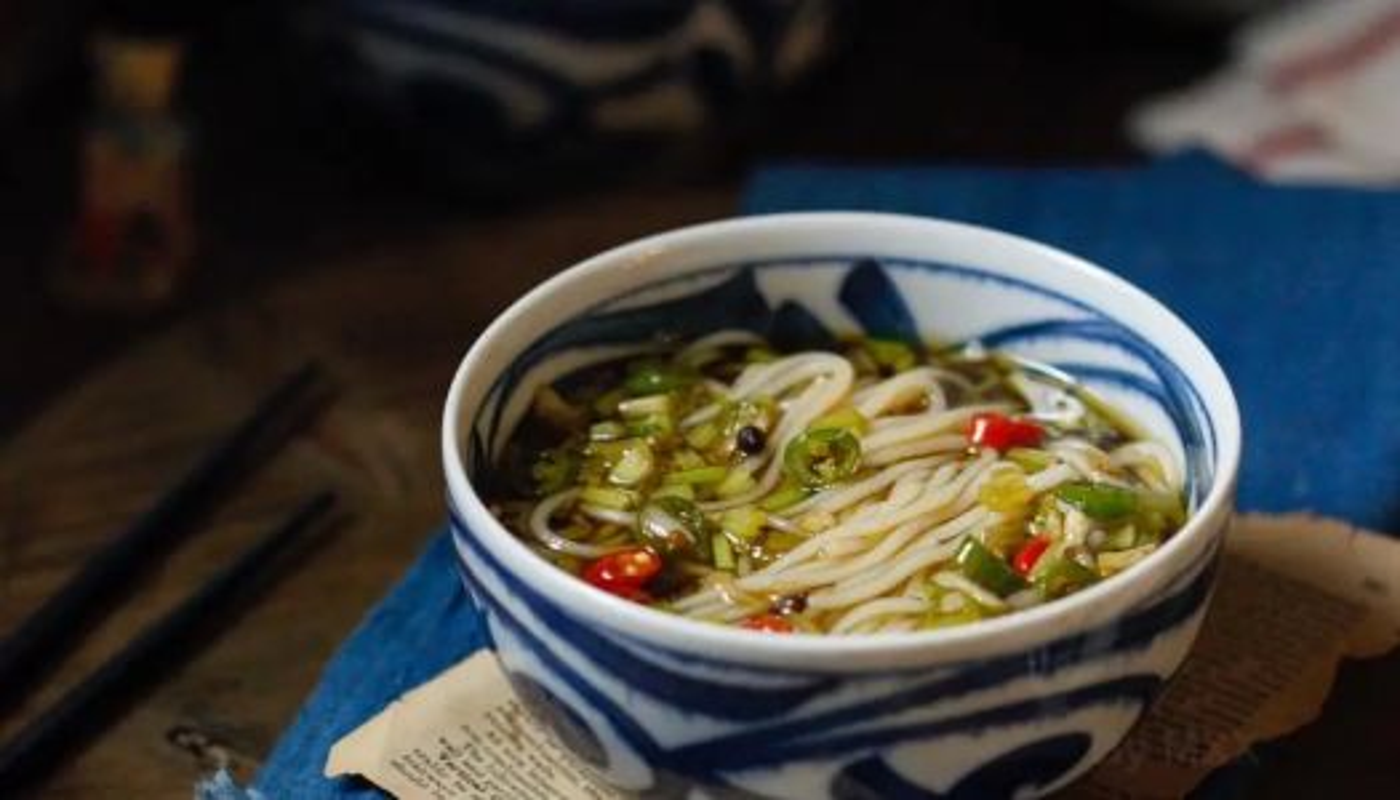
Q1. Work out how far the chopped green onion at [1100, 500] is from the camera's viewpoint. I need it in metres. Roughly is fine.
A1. 0.62 m.

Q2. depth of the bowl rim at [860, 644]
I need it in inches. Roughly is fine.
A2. 22 in.

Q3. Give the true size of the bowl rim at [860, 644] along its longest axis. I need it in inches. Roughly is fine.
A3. 6 in.

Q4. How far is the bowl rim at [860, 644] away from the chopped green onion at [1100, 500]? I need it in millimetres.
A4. 89 mm.

